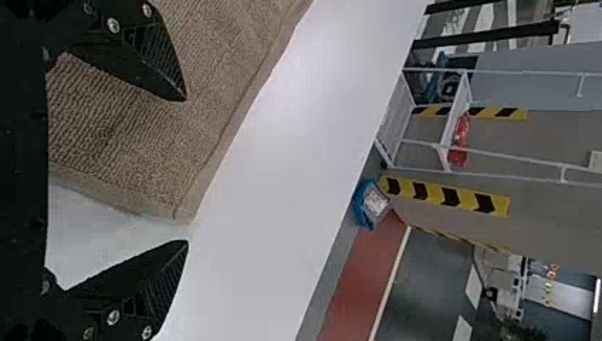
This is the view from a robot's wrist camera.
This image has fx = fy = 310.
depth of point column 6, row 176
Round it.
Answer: About 9 centimeters.
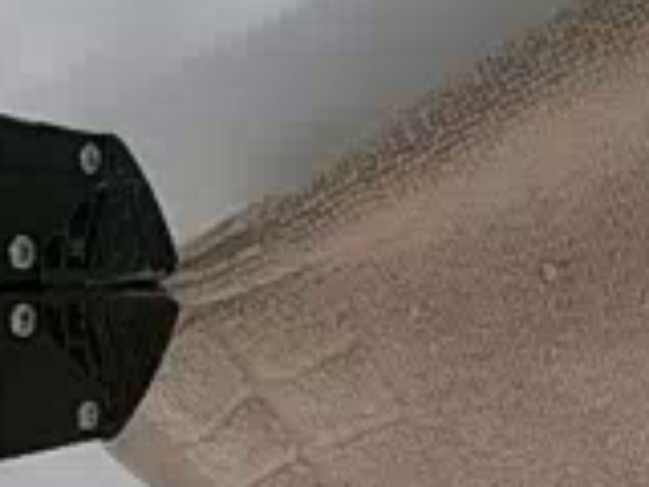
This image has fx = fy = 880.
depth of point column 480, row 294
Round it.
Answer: About 25 centimeters.
